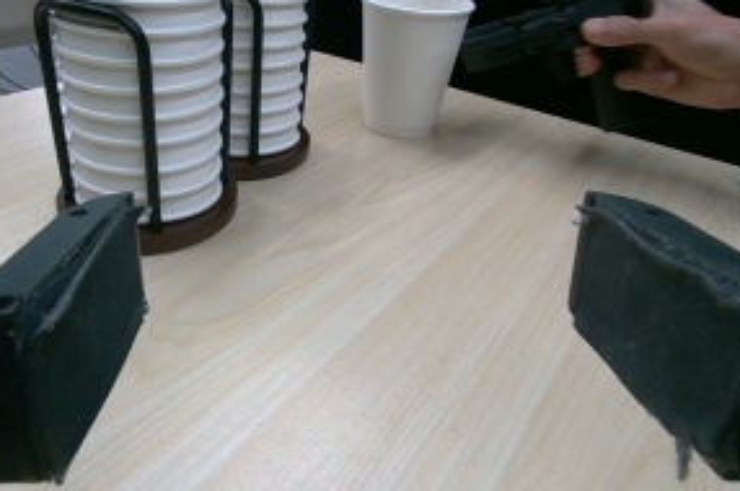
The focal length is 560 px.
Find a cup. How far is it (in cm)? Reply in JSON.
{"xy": [415, 19], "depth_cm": 40.8}
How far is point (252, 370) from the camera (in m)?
0.239
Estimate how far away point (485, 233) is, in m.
0.350
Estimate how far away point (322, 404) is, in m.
0.227
